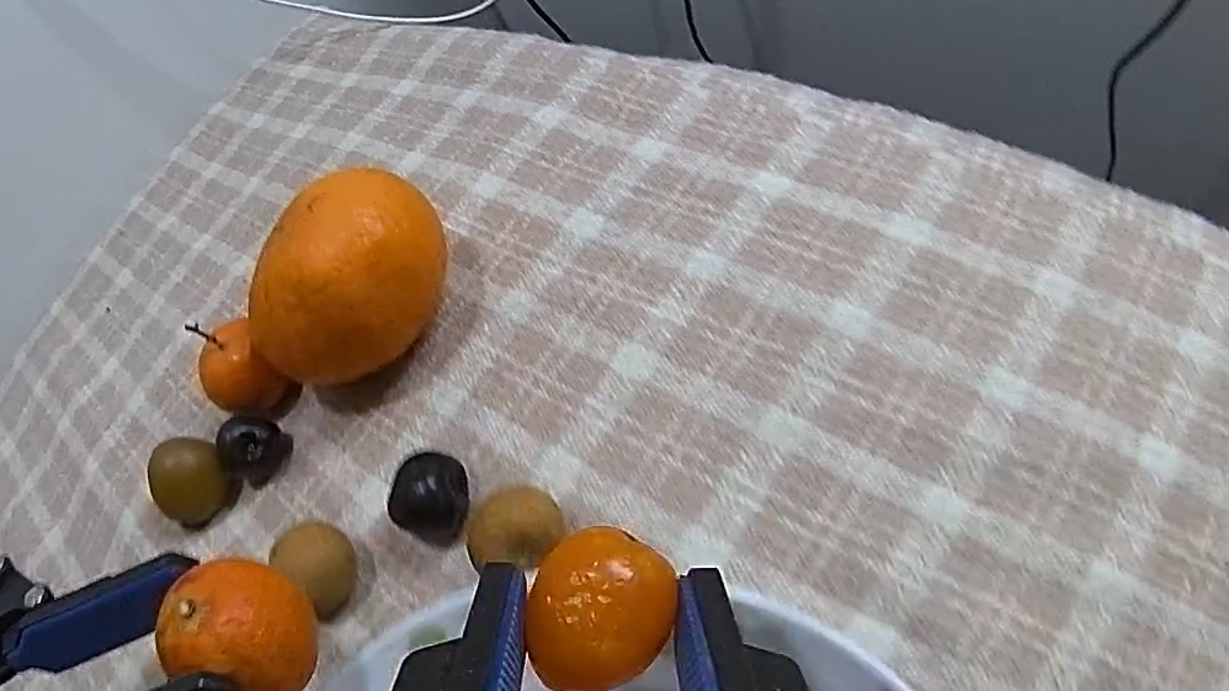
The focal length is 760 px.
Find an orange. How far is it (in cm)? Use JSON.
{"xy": [350, 272], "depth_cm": 21.3}
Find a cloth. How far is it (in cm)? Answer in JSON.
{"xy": [1171, 516], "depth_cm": 15.0}
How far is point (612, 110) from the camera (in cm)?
28.0
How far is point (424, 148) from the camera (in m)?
0.307
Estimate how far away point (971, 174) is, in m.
0.215
